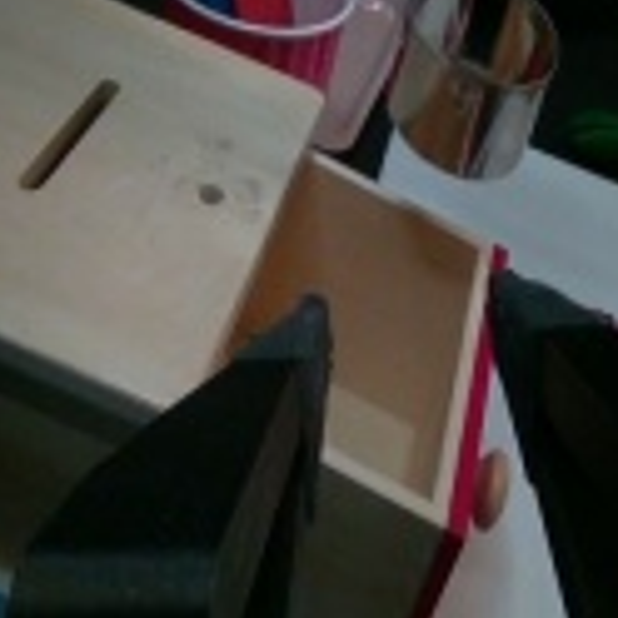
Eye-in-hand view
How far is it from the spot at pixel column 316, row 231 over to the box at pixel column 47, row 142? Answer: 10.7 centimetres.
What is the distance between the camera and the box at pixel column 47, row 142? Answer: 26.5 centimetres.
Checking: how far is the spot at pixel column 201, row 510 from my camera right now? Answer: 8.3 centimetres.
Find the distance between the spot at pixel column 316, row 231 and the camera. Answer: 32.1 centimetres.
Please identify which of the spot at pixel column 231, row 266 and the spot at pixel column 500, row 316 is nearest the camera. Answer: The spot at pixel column 500, row 316.
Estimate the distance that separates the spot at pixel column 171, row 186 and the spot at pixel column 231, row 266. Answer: 3.4 centimetres.
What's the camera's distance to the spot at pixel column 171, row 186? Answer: 26.3 centimetres.
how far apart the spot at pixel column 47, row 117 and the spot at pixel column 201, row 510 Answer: 21.5 centimetres.
